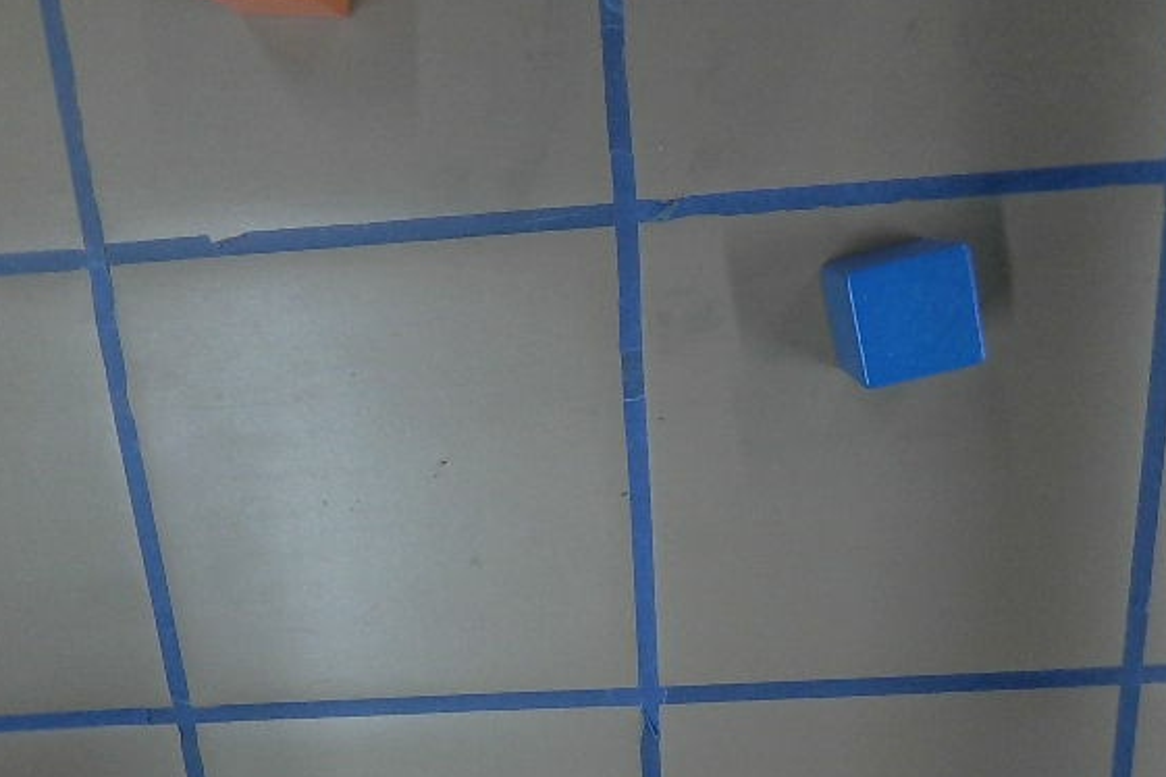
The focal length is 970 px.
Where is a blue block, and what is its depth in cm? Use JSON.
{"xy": [901, 304], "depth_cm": 38.5}
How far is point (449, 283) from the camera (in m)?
0.44
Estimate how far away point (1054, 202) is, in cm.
41.9
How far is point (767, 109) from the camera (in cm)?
41.5
